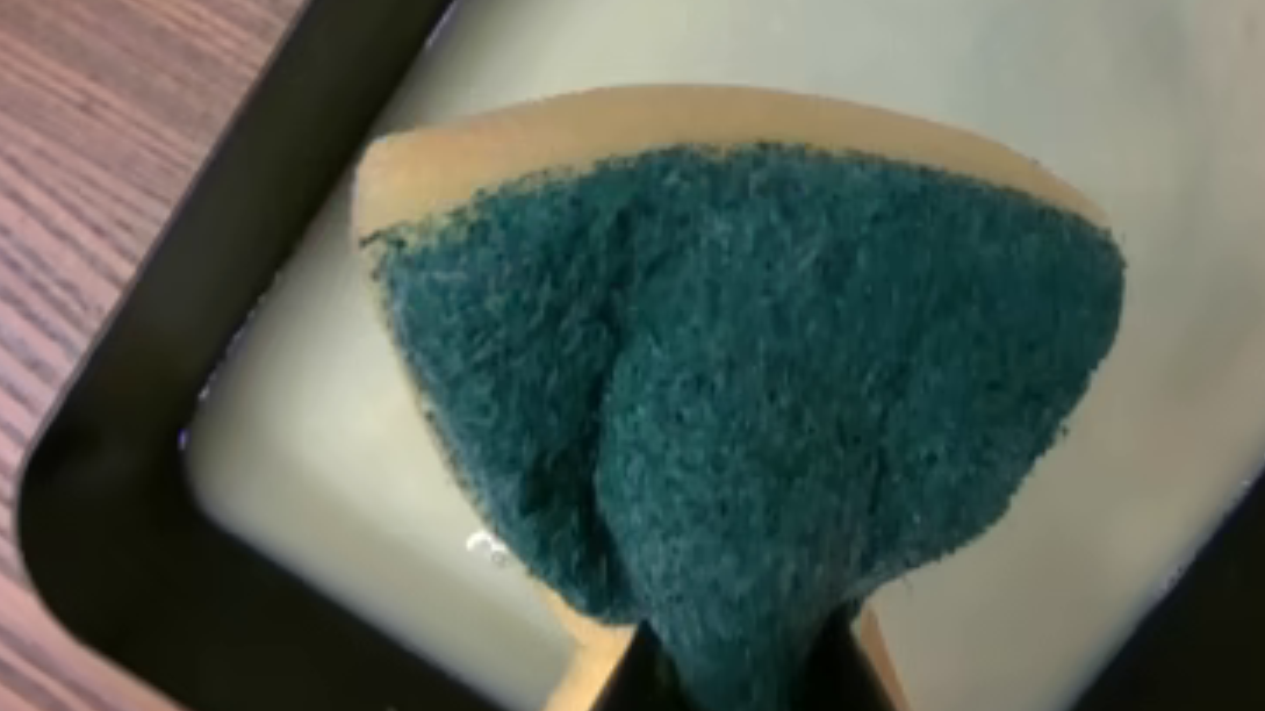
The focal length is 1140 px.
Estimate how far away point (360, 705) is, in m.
0.198
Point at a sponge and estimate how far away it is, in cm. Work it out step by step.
Location: (754, 325)
Edge pixels: (519, 555), (1096, 223)
Apparent size = √((1096 − 519)² + (555 − 223)²) = 666 px
Real size ≈ 4.9 cm
Depth = focal length × real size ÷ apparent size = 1140 × 4.9 ÷ 666 = 8.4 cm
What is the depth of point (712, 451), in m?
0.078
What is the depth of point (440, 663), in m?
0.217
